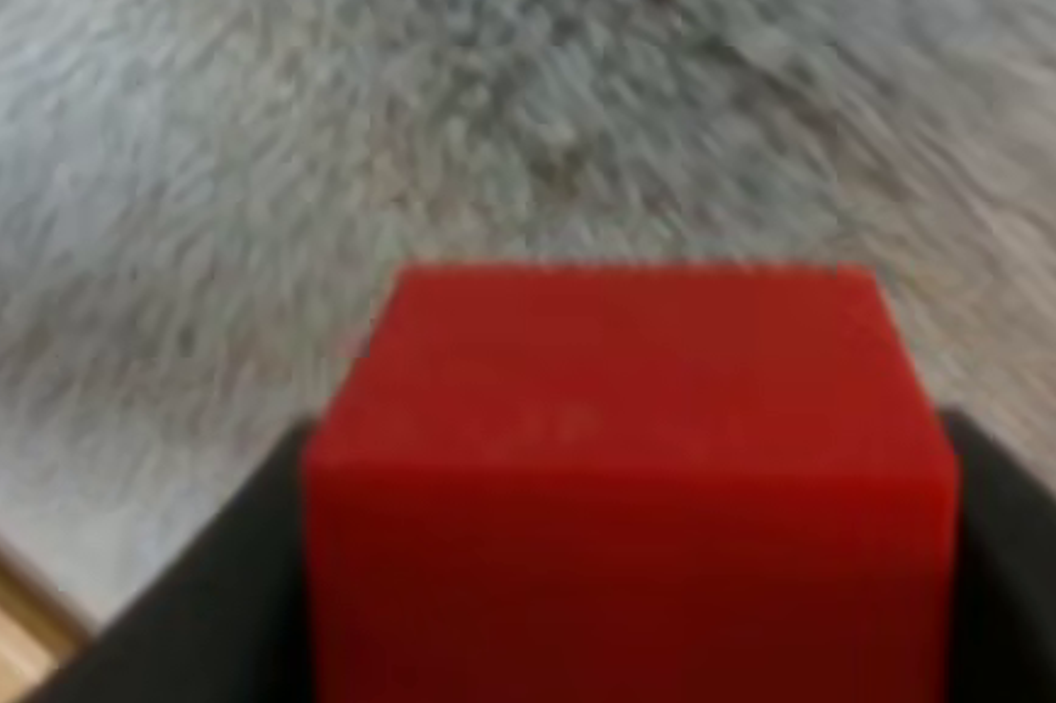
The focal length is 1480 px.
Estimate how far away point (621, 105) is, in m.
0.160
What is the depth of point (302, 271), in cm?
16.8
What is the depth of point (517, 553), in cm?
9.4
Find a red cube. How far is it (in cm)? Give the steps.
Location: (626, 504)
Edges: (307, 507), (955, 507)
Apparent span = 955 − 307 = 648 px
Actual span ≈ 4.1 cm
Depth = focal length × actual span ÷ apparent span = 1480 × 4.1 ÷ 648 = 9.4 cm
